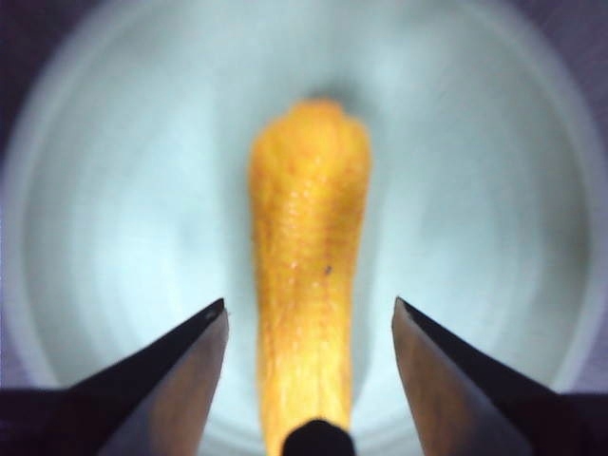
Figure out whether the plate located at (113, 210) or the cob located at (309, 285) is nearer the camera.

the cob

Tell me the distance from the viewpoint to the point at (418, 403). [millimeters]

111 millimeters

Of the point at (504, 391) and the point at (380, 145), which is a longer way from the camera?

the point at (380, 145)

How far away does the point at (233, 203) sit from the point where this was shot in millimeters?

167 millimeters

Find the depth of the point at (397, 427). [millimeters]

185 millimeters

